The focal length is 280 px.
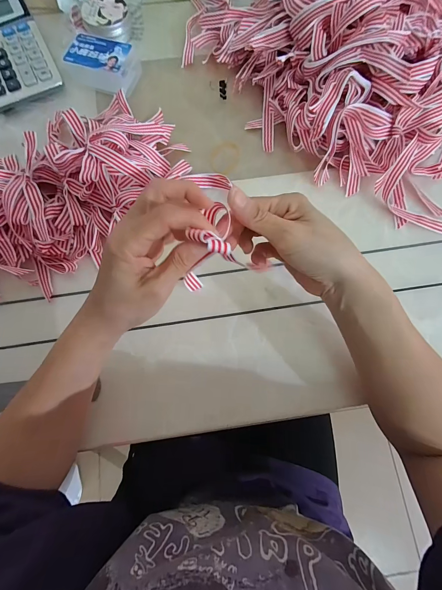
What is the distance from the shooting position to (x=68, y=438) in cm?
24.1

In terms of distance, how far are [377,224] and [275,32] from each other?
293 millimetres

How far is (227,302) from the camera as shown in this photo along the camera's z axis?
1.066 ft

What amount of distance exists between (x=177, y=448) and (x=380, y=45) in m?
0.592

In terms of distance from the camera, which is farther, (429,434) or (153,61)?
(153,61)

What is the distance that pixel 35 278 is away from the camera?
0.319 meters

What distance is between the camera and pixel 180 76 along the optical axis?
0.406 meters

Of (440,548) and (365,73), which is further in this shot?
(365,73)

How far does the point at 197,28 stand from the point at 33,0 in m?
0.241

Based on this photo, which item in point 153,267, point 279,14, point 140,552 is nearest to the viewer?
point 153,267

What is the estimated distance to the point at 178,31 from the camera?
0.431 meters

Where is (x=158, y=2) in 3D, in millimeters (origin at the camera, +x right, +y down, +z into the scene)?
(-98, -454, 438)

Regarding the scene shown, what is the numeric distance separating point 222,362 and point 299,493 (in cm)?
26.1

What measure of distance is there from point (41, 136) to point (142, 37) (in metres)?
0.217

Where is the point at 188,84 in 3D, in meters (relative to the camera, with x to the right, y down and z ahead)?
(-0.047, -0.300, 0.402)

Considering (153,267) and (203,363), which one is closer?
(153,267)

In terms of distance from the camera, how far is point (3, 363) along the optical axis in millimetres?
301

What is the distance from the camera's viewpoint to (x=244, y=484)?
0.417m

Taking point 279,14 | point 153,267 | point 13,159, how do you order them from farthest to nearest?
point 279,14
point 13,159
point 153,267

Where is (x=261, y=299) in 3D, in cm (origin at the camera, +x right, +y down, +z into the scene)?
(4.6, 0.5, 32.0)

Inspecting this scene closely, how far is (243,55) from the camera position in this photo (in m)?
0.397

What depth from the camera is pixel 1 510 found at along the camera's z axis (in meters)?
0.200

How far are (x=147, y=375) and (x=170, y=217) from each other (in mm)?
185
